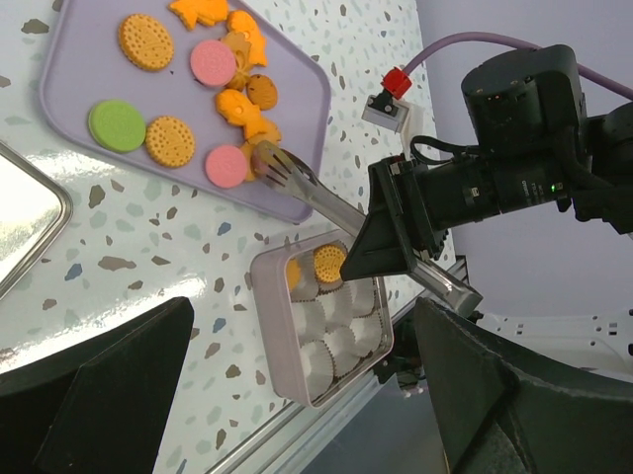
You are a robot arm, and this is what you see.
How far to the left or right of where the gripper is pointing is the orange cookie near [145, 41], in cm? left 15.0
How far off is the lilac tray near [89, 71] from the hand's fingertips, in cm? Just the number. 30.4
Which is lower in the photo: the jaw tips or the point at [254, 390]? the point at [254, 390]
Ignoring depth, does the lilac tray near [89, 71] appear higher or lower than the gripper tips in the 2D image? higher
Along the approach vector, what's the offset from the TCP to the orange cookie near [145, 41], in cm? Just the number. 28.4
